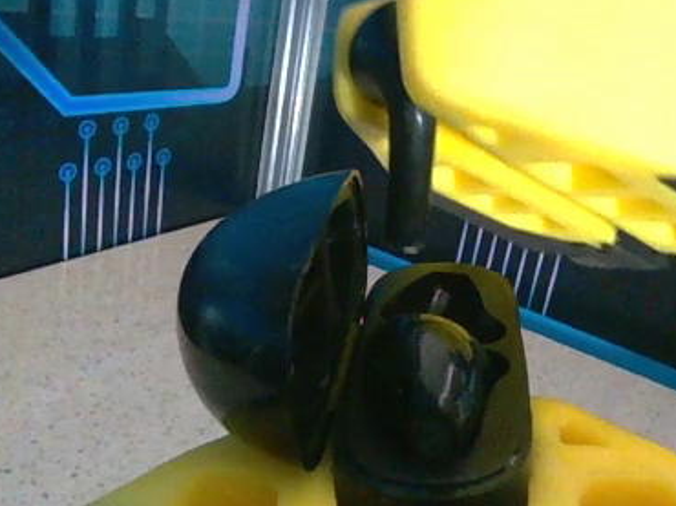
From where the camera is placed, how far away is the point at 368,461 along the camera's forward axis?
0.222 feet

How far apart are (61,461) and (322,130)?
51.2 centimetres

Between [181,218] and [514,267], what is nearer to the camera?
[514,267]

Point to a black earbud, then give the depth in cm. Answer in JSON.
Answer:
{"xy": [404, 165], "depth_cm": 8.7}

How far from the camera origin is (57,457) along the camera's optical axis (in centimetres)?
46.4

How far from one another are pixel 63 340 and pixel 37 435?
11.2cm

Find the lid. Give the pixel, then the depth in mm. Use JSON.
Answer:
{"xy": [273, 324], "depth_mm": 66}

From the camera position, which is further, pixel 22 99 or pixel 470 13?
pixel 22 99

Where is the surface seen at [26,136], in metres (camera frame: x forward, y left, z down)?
(0.633, 0.264, -0.101)

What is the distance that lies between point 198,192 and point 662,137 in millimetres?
774

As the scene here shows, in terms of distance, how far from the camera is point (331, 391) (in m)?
0.08

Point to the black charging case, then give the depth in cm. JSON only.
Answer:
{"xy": [430, 495], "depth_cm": 6.4}

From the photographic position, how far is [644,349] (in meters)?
0.70

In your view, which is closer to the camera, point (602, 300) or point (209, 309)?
point (209, 309)

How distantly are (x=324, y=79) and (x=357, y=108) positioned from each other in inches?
30.74

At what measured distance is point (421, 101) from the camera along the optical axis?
81mm

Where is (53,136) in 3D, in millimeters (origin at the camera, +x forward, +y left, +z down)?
(653, 249, -105)

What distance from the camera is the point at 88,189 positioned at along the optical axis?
703 mm

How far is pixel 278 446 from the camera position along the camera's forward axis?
7.0 centimetres

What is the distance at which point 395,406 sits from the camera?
7.0cm
